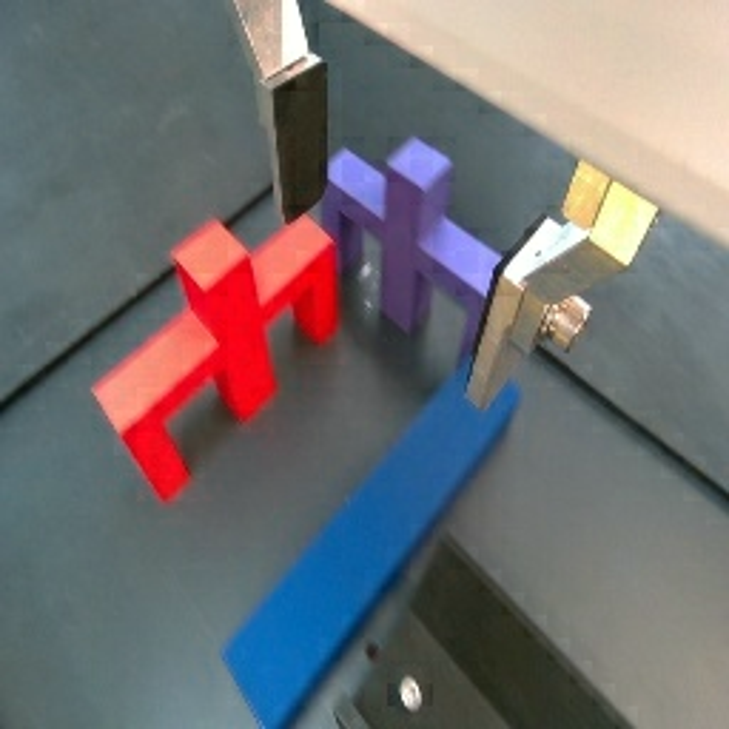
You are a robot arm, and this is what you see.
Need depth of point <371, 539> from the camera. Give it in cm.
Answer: 23.3 cm, roughly.
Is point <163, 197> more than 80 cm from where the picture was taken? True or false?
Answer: False.
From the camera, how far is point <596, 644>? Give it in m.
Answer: I'd estimate 0.242 m.
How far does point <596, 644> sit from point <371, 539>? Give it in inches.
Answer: Just about 5.2 in.
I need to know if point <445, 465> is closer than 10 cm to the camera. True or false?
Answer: False.
